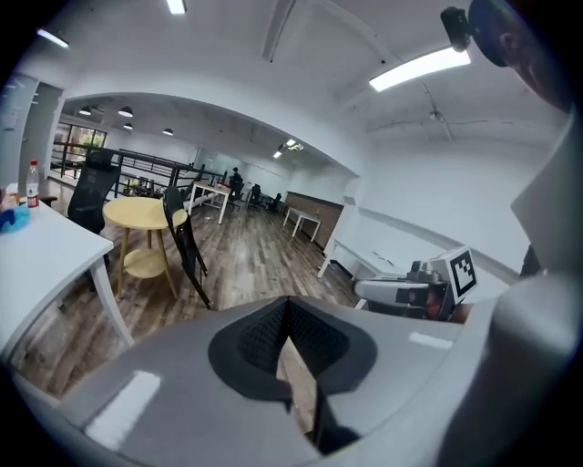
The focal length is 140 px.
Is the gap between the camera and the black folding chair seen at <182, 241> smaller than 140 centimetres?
Yes
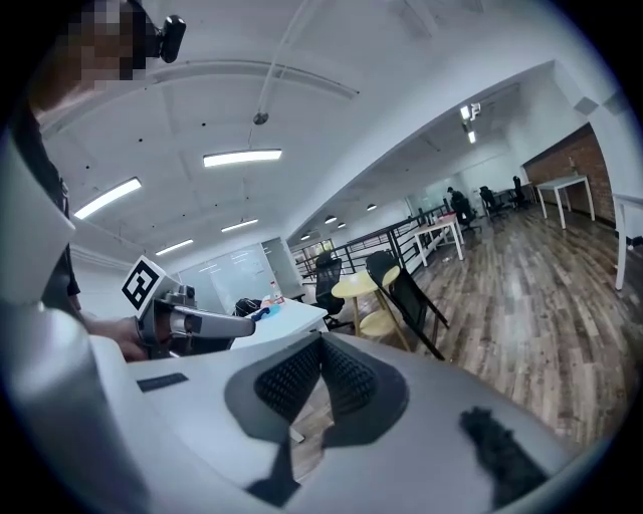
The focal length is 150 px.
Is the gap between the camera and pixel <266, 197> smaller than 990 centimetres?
Yes
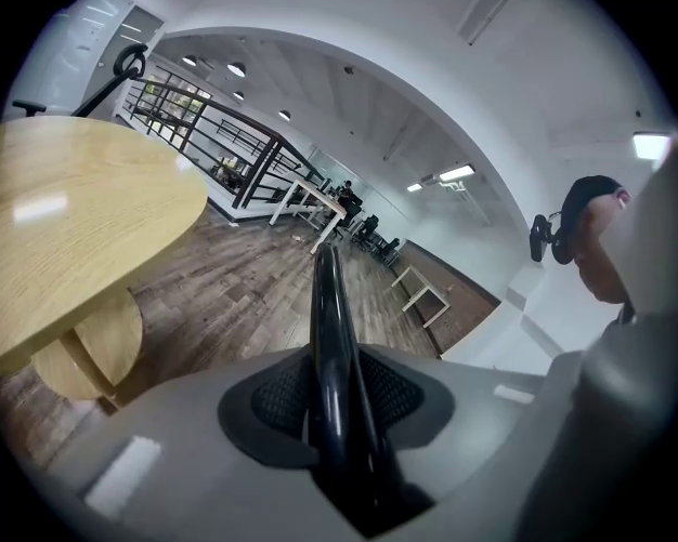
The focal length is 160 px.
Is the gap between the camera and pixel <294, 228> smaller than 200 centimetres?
No
